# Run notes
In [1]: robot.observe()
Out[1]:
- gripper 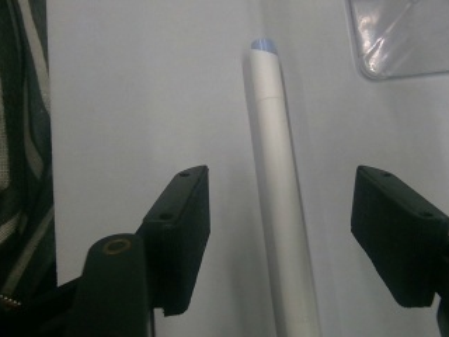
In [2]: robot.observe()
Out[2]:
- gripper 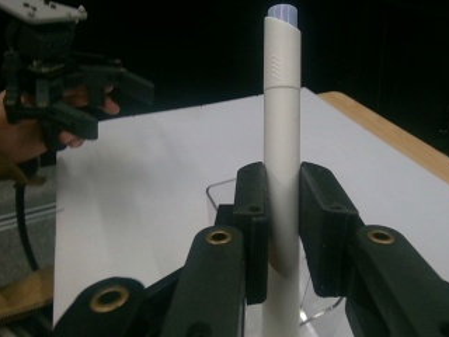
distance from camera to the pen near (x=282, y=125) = 86 mm
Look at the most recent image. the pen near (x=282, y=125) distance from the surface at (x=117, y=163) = 412 mm
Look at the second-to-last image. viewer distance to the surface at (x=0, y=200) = 185 mm
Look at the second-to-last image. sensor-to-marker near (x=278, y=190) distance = 128 mm
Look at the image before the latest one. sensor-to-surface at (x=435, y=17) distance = 144 mm
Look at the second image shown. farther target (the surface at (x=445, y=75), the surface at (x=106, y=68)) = the surface at (x=445, y=75)
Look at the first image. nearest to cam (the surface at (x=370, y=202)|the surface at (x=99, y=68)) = the surface at (x=370, y=202)
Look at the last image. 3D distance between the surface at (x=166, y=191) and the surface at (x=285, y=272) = 341 mm
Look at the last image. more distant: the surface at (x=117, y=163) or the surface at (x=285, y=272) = the surface at (x=117, y=163)
